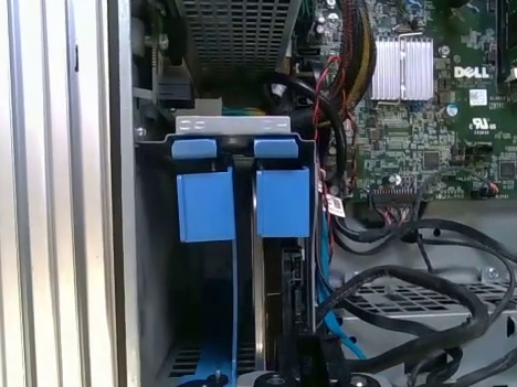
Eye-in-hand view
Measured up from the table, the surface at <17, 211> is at 0 centimetres.
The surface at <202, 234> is 15 centimetres above the table.
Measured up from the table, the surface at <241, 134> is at 15 centimetres.
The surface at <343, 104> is 7 centimetres above the table.
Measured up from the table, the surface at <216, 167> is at 15 centimetres.
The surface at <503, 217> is 0 centimetres above the table.
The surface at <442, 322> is 9 centimetres above the table.
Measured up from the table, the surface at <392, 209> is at 2 centimetres.
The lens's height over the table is 32 centimetres.
